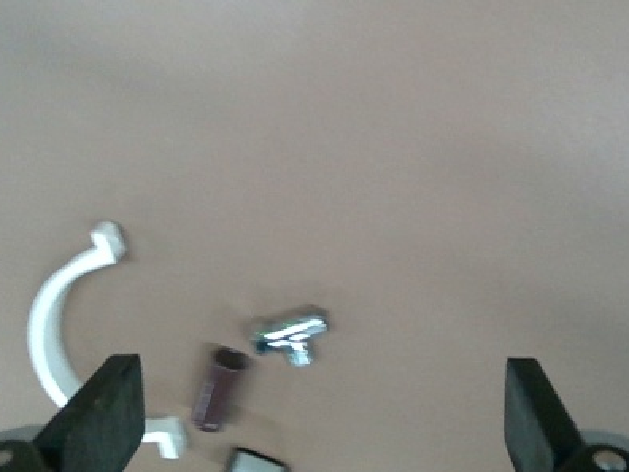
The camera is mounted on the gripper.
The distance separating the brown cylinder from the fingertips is 349 millimetres.
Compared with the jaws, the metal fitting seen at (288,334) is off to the left.
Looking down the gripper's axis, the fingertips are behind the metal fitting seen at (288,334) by 308 millimetres.
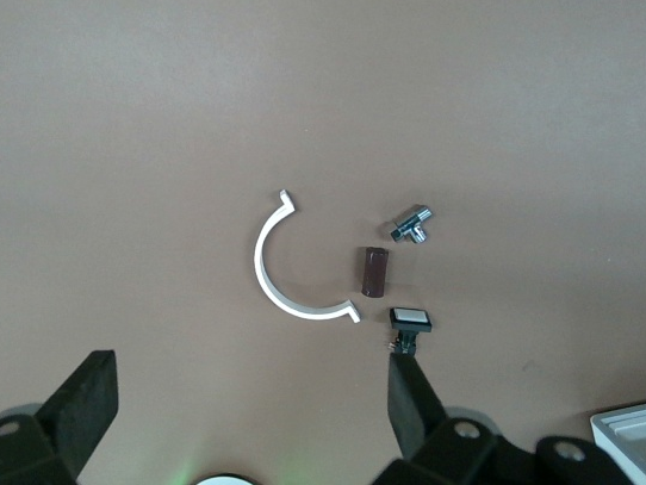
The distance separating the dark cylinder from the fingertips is 445 millimetres.
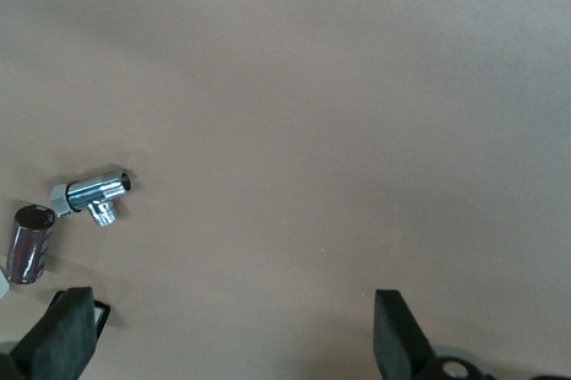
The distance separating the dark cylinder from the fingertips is 267 millimetres.
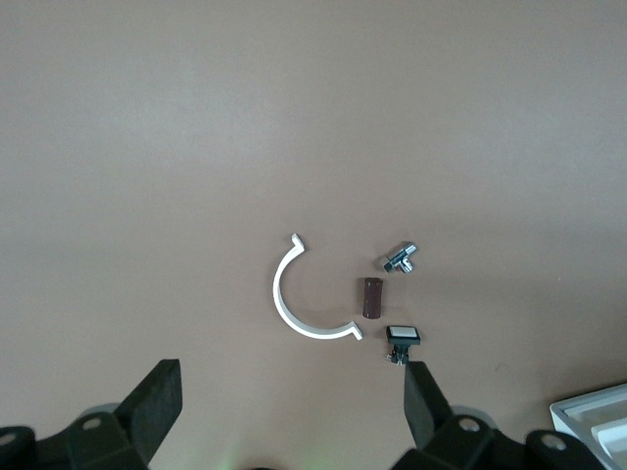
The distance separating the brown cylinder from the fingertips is 437 millimetres.
